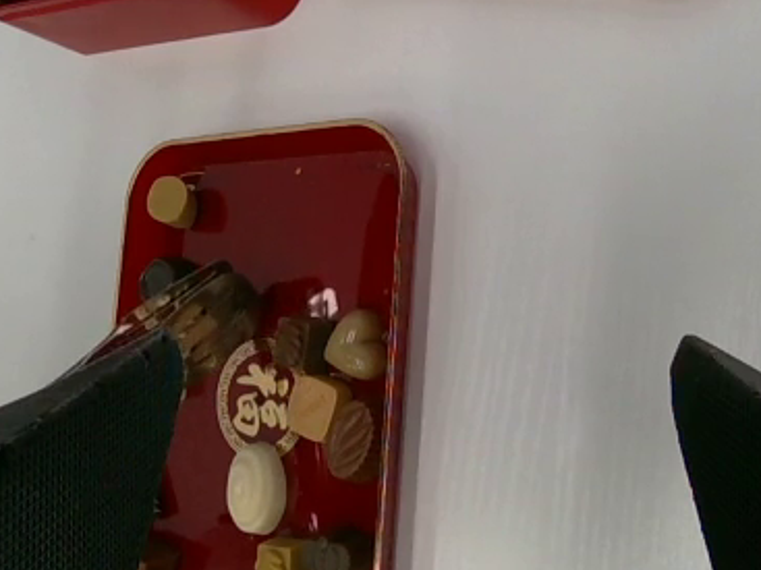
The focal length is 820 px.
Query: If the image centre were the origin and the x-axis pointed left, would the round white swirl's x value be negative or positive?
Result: positive
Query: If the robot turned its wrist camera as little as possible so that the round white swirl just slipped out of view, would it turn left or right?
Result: right
